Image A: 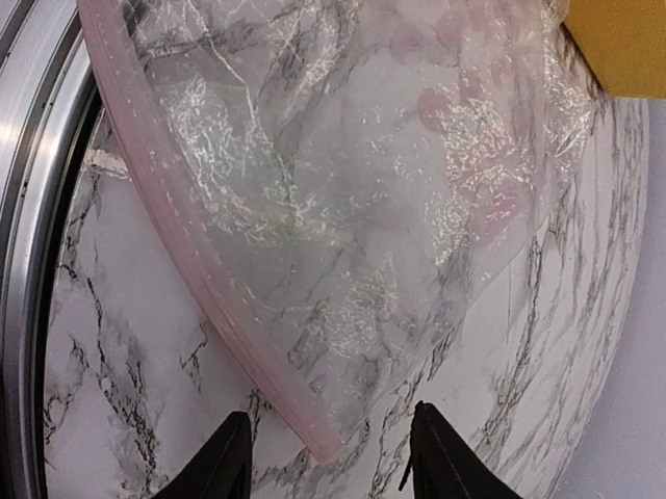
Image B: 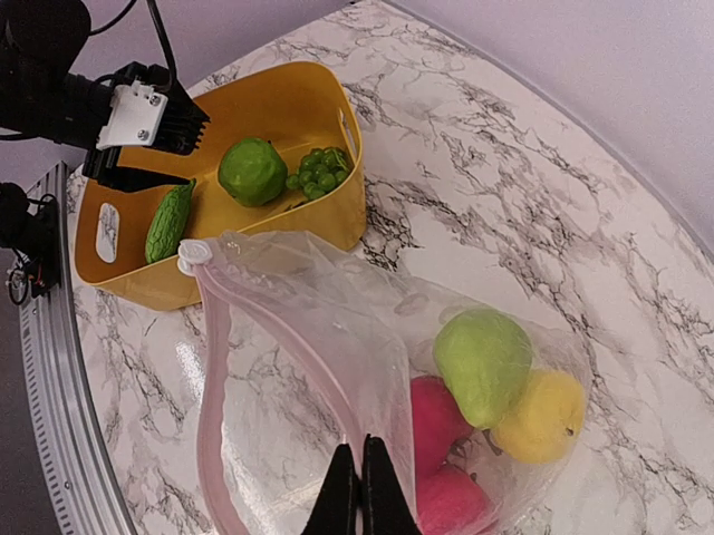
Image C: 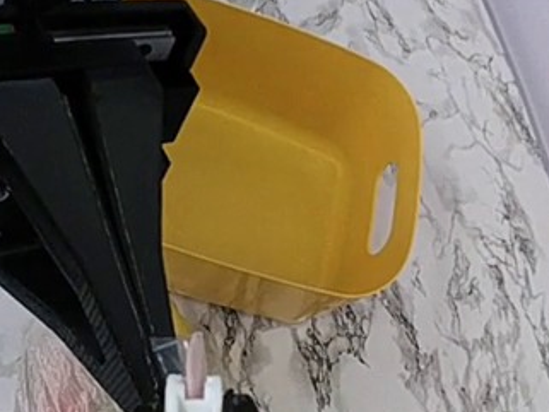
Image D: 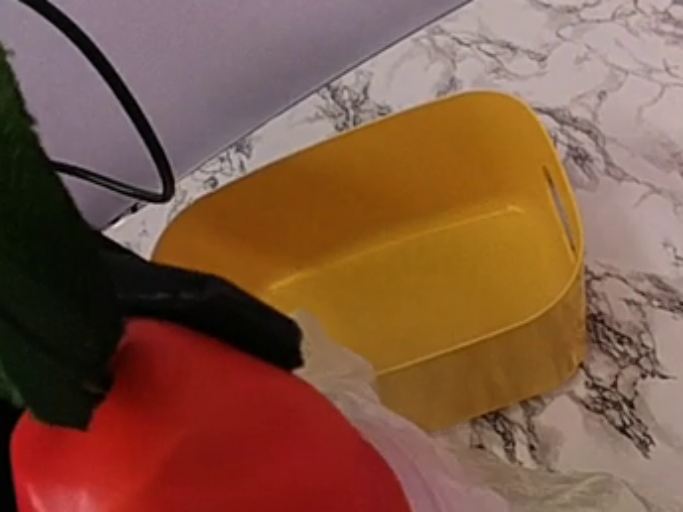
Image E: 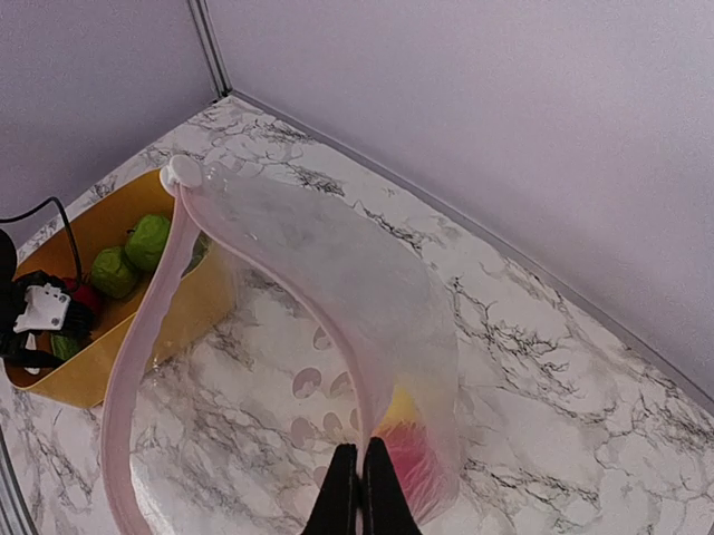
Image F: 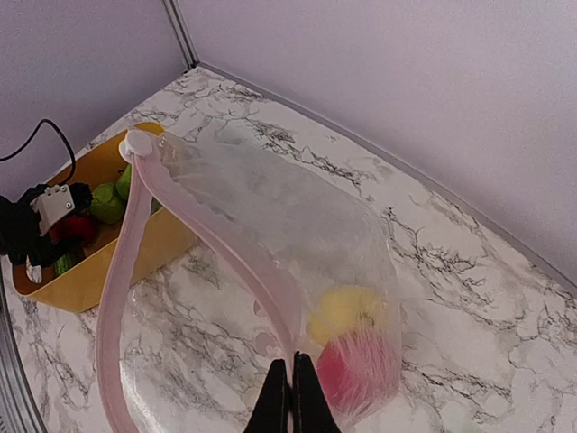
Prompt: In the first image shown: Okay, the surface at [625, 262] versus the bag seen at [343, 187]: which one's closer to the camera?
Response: the bag seen at [343, 187]

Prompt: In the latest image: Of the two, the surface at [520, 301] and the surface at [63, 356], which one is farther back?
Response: the surface at [63, 356]

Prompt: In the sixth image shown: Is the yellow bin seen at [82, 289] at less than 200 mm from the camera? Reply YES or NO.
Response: NO

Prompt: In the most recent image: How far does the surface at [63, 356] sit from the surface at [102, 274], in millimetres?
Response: approx. 181 mm

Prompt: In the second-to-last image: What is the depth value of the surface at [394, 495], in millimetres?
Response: approx. 68 mm

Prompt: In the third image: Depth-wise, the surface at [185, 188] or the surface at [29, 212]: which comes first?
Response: the surface at [29, 212]

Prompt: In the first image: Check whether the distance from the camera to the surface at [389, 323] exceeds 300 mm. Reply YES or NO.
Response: NO

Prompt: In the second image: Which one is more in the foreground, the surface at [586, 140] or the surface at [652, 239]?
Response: the surface at [652, 239]

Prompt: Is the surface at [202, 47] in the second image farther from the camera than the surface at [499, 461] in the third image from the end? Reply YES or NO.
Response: YES

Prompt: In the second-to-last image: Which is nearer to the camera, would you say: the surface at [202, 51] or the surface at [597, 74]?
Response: the surface at [597, 74]

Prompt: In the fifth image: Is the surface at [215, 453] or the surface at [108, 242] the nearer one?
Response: the surface at [215, 453]

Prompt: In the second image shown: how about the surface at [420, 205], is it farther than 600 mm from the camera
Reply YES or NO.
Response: NO

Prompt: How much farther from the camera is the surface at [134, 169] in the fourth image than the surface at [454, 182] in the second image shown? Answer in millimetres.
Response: 440 mm

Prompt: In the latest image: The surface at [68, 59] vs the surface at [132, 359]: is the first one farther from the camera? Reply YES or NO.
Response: YES

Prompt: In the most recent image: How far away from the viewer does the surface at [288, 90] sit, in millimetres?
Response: approx. 603 mm

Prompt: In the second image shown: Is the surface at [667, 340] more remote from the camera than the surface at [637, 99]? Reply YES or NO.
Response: NO

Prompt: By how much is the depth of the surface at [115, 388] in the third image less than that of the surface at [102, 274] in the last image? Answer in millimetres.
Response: 230 mm

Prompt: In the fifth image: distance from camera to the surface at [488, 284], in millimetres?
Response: approx. 444 mm

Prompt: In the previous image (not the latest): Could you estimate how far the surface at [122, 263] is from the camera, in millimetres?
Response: approx. 447 mm

